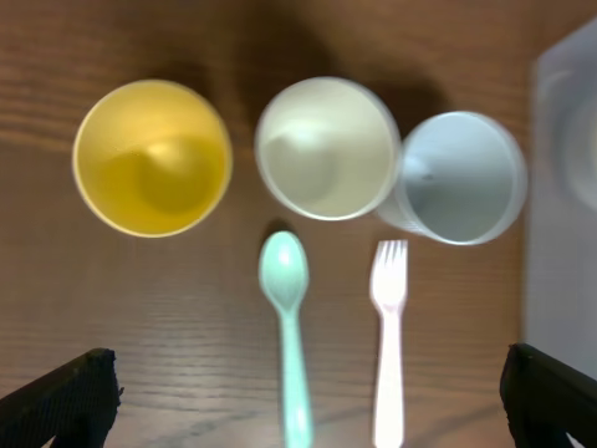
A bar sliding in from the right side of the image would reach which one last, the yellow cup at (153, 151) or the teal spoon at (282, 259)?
the yellow cup

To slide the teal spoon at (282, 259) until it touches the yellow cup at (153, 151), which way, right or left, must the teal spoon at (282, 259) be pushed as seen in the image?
left

